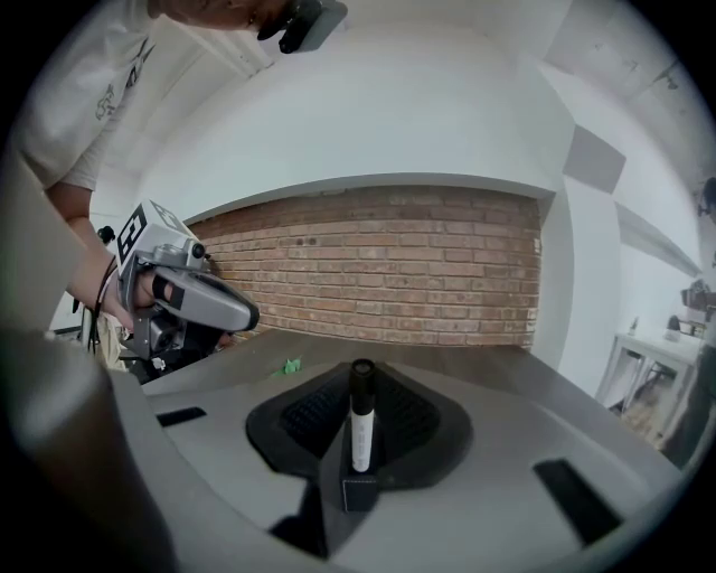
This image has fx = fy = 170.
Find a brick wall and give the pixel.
(x=379, y=269)
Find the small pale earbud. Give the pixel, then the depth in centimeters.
I can't see the small pale earbud here.
